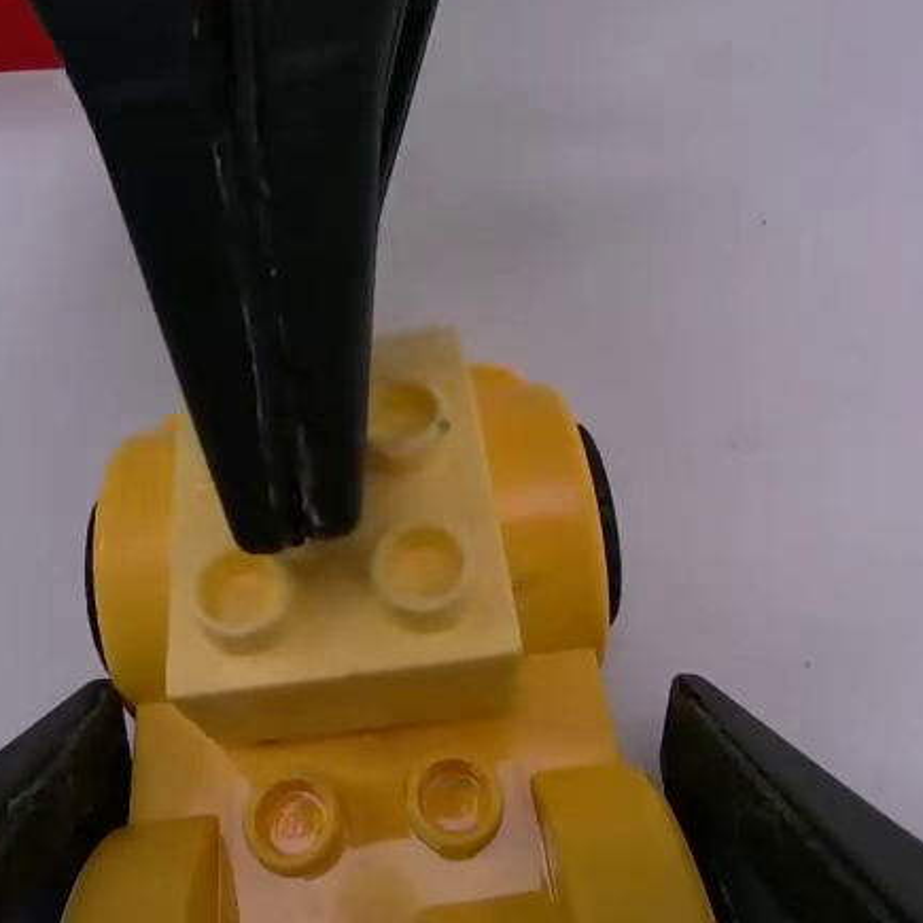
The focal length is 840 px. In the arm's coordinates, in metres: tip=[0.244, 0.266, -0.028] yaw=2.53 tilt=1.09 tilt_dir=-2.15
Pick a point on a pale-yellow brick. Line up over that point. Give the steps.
Pale-yellow brick: pixel (404, 508)
Spot straight below the gripper: (401, 728)
Offset right in the image ≈ 0.001 m
Offset up in the image ≈ 0.012 m
Image right, in the arm's axes = (cos(yaw), sin(yaw)) = (cos(2.53), sin(2.53)) = (-0.819, 0.574)
Image up, in the arm's axes = (-sin(yaw), cos(yaw)) = (-0.574, -0.819)
Move = offset right × image right + offset up × image up = 0.001 × (-0.819, 0.574) + 0.012 × (-0.574, -0.819) = (-0.008, -0.009) m
Goal = tip + move = (0.244, 0.266) + (-0.008, -0.009) = (0.236, 0.257) m
Length of the move = √((-0.008)² + (-0.009)²) = 0.012 m
Lined up before moving (within 0.02 m)? 0.012 < 0.02, so yes
